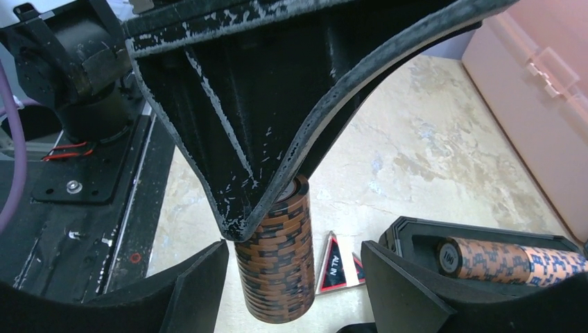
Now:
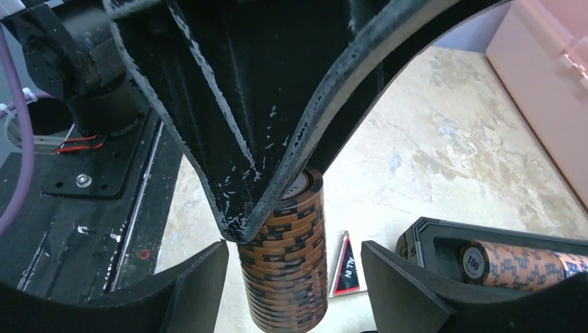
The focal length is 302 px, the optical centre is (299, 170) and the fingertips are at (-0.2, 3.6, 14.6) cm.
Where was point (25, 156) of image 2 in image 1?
[18, 162]
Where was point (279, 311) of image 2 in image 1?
[272, 301]
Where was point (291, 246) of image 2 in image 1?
[283, 243]
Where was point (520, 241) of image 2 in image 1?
[491, 237]
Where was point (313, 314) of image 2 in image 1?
[301, 303]
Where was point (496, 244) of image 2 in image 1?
[468, 240]
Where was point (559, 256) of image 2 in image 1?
[525, 249]
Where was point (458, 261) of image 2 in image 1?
[435, 256]
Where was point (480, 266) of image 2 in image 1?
[454, 261]
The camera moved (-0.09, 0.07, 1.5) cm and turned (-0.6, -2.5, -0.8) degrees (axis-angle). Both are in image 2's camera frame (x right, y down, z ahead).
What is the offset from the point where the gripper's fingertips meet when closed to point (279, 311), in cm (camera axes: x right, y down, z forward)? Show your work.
In image 1: (272, 301)
Lens distortion: small
Corrected for the turn = (272, 301) rotated by (0.6, 2.5, 0.8) degrees = (284, 297)
Parallax in y = 297 - 311 = -14 px
Pixels from centre = 297 - 170 = 127 px
Depth = (focal length * move down - pixels from centre * move ahead) / parallax = (302 * 0.07 - 127 * 1.5) / (-14) = (21.14 - 190.5) / (-14) = -169.36 / (-14) = 12.1 cm
Right of the camera = (x - centre x) * depth / focal length = (279 - 299) * 12.1 / 302 = -0.8 cm
Down from the camera = (y - centre y) * depth / focal length = (311 - 170) * 12.1 / 302 = 5.6 cm
From the fingertips = (right, down, depth) - fingertips = (-0.8, 5.6, 12.1) - (-0.2, 3.6, 14.6) = (-0.6, 2.0, -2.5) cm
Between the fingers? maybe
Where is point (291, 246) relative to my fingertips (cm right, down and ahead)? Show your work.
In image 1: (283, 243)
Lens distortion: small
Corrected for the turn = (283, 243) rotated by (0.6, 2.5, 0.8) degrees = (295, 239)
Parallax in y = 239 - 246 = -7 px, too small to triangulate
Depth by eye: about 11.5 cm
Right of the camera = (x - centre x) * depth / focal length = (291 - 299) * 11.5 / 302 = -0.3 cm
Down from the camera = (y - centre y) * depth / focal length = (246 - 170) * 11.5 / 302 = 2.9 cm
From the fingertips = (right, down, depth) - fingertips = (-0.3, 2.9, 11.5) - (-0.2, 3.6, 14.6) = (-0.1, -0.7, -3.1) cm
Between the fingers? no
